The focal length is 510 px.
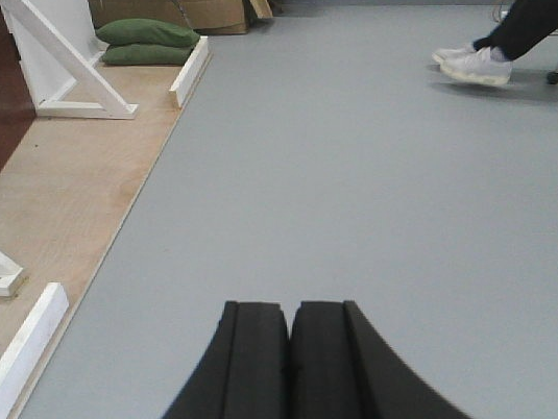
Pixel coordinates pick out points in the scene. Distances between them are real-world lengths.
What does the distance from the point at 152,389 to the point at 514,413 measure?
2.451 feet

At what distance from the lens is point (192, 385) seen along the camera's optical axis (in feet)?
0.371

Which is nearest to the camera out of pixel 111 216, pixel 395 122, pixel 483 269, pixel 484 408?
pixel 484 408

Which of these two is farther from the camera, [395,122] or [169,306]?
[395,122]

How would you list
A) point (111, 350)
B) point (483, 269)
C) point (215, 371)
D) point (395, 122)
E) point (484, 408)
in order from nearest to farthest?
point (215, 371)
point (484, 408)
point (111, 350)
point (483, 269)
point (395, 122)

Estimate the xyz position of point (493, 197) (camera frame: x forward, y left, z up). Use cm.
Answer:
(162.6, -68.1, 3.8)

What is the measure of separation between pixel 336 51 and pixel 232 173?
1.219m

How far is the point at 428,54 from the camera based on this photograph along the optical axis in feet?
8.510

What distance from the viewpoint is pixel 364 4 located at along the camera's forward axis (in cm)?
328.3

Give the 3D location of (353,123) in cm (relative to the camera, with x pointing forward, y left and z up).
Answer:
(204.2, -29.5, 34.4)

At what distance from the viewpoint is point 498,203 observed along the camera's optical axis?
5.250ft

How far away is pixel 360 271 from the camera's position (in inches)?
54.23

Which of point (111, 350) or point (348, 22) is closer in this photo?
point (111, 350)

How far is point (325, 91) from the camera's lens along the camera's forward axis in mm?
2282

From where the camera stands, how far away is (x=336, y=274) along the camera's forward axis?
53.93 inches

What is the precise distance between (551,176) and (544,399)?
895 millimetres

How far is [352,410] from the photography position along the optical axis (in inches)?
4.29

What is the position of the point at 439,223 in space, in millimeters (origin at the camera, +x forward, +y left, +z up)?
(1532, -479, -42)

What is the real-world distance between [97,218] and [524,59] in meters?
2.117

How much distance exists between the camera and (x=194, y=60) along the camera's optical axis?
239.8 centimetres

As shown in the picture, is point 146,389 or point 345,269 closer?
point 146,389

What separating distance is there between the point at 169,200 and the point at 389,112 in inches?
39.32

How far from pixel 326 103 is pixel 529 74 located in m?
0.985
